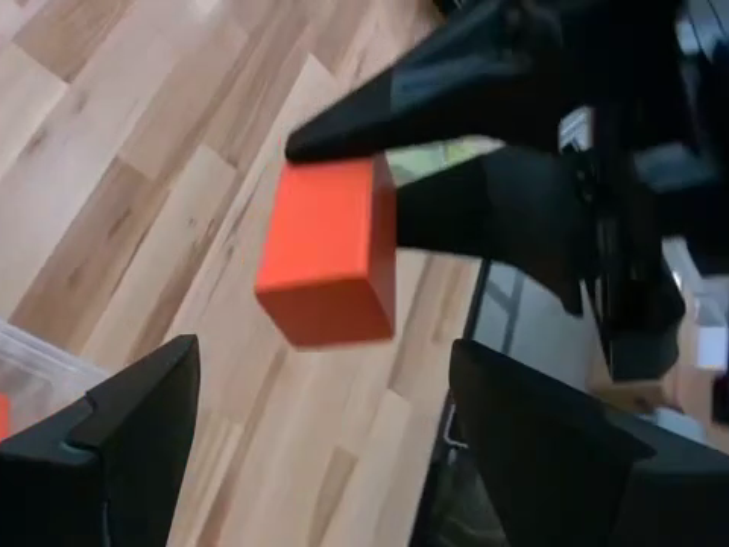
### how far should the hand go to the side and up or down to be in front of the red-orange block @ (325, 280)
Pointing the fingers straight at the red-orange block @ (325, 280) calls for a shift of 0.1 inches to the left and 0.5 inches up.

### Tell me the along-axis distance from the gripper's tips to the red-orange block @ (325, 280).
Looking down the gripper's axis, the fingertips are behind the red-orange block @ (325, 280) by 0.6 inches.

